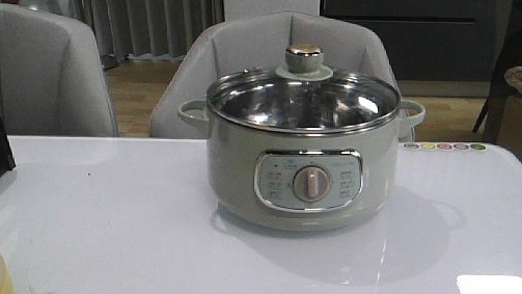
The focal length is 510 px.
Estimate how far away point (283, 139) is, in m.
0.538
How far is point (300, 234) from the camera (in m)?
0.623
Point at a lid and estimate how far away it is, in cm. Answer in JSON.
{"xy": [303, 96], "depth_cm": 59.8}
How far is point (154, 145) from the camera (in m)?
0.825
